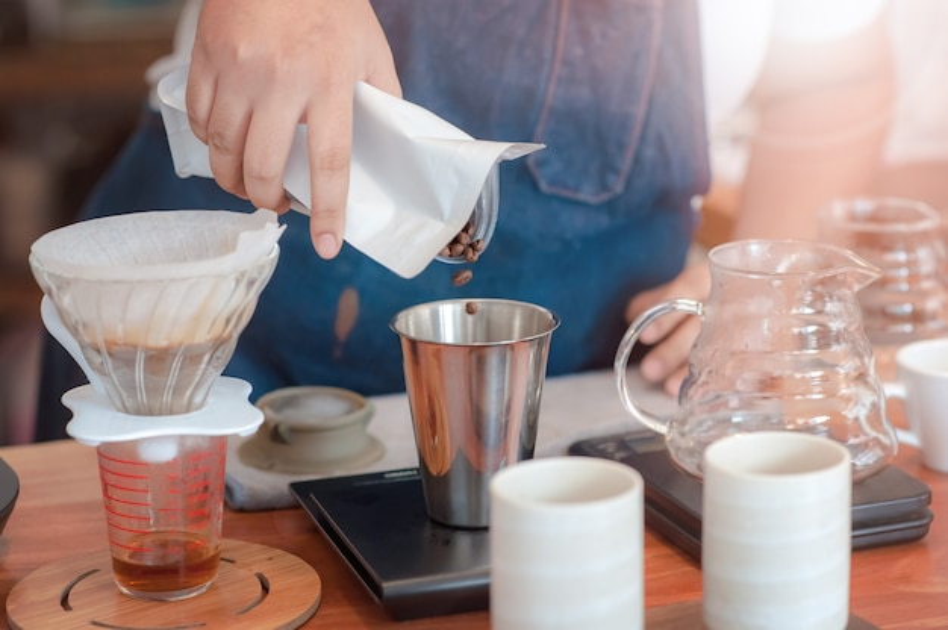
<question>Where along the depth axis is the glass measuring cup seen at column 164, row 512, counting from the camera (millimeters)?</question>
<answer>1012 mm</answer>
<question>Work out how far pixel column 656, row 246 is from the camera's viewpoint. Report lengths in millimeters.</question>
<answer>1498 mm</answer>
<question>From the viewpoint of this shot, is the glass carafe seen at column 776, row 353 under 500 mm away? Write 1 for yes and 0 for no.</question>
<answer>0</answer>
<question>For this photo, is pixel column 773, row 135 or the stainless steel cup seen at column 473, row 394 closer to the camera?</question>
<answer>the stainless steel cup seen at column 473, row 394</answer>
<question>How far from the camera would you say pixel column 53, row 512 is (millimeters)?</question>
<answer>1146 mm</answer>
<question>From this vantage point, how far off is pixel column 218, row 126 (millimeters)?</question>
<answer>1053 mm</answer>
